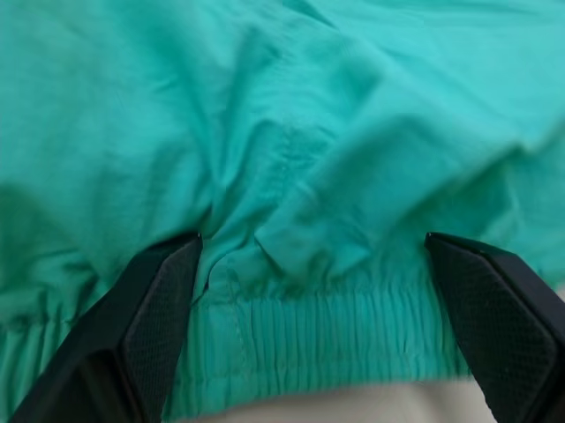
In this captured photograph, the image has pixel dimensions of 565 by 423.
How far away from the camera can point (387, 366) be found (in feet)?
0.299

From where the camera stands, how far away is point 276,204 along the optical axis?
0.092 metres

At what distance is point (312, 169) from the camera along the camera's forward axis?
0.301 feet

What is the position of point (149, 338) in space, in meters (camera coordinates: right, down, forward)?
(-0.024, 0.024, 0.066)

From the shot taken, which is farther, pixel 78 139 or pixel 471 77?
pixel 471 77

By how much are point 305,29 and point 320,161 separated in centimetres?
4.4

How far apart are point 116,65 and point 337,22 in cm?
6.7

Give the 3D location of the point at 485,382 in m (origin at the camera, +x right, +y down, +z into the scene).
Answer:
(0.045, 0.037, 0.075)

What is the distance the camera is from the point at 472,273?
0.262 ft

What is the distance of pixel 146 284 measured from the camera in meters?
0.068

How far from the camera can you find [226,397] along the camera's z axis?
3.30 inches

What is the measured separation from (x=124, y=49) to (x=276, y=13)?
0.155 ft

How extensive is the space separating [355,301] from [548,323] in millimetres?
45

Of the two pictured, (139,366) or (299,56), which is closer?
(139,366)

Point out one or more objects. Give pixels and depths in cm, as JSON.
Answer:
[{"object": "gathered waistband", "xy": [318, 345], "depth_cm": 9.3}]

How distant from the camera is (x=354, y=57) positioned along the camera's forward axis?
0.101 meters

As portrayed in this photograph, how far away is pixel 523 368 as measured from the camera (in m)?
0.064
